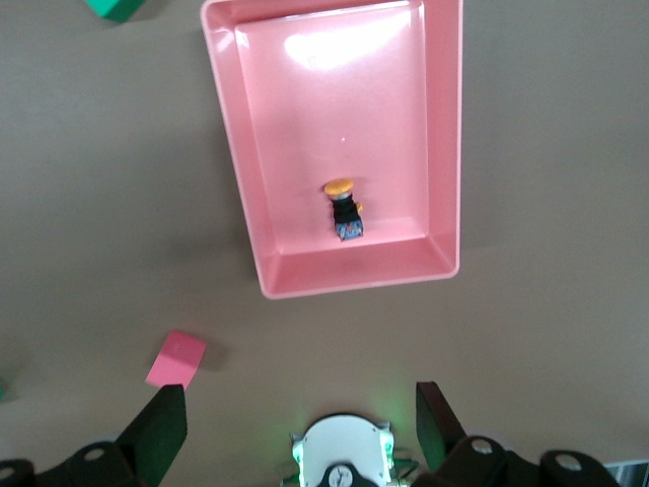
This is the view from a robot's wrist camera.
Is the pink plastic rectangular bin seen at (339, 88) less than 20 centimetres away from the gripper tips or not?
No.
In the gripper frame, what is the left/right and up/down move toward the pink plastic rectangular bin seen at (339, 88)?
2.9 centimetres to the right; 21.2 centimetres up.
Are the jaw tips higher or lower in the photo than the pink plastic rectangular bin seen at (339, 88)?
Lower.
